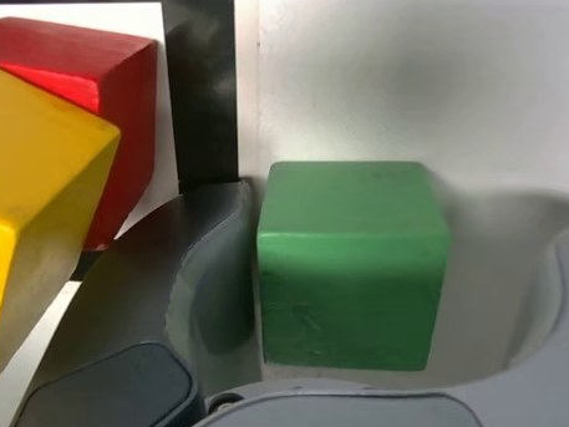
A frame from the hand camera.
Which way must the camera pan, left or right, for the red cube at (x=102, y=70) to leave the frame without ever passing the middle? right
Viewing this image upside down (turned, not mirrored), which side of the slightly green cube at (x=354, y=240) is the red cube at (x=102, y=70) on, right or left? right
